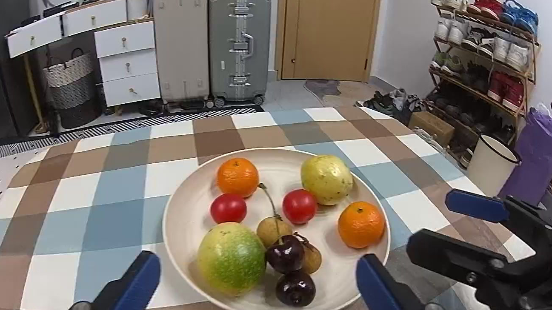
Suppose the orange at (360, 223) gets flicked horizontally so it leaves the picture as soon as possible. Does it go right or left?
Right.
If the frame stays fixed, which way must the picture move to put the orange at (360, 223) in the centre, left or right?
Left.
